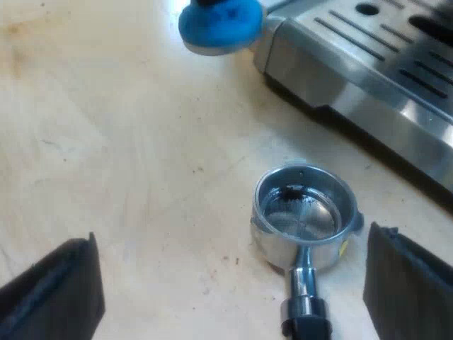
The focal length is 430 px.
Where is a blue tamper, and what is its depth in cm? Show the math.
Position in the image: (219, 24)
Edges: (178, 27), (262, 27)
Size in the image = 262 - 178 = 84 px
Physical size ≈ 4.9 cm
Distance from the camera = focal length × physical size / size in the image = 430 × 4.9 / 84 = 25.1 cm
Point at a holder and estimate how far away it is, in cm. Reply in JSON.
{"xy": [304, 217], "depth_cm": 27.7}
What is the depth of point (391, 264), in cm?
9.6
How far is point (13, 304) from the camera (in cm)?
6.9
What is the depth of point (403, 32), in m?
0.313
